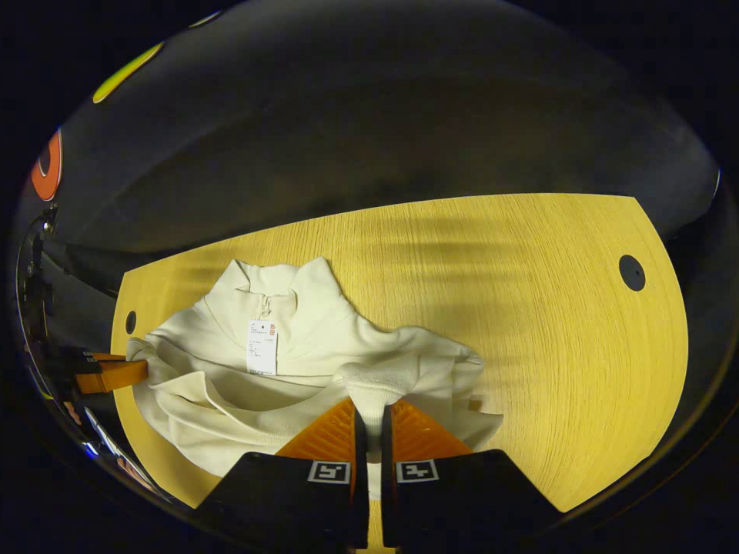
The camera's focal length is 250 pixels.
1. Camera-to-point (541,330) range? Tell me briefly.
Around 203 mm.
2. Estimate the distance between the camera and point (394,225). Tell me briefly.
302 mm.
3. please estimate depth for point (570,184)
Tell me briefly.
Roughly 259 mm.
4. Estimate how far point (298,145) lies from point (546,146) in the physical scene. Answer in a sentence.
They're about 304 mm apart.
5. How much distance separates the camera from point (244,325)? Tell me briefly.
Close to 261 mm.
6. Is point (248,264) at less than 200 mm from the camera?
No
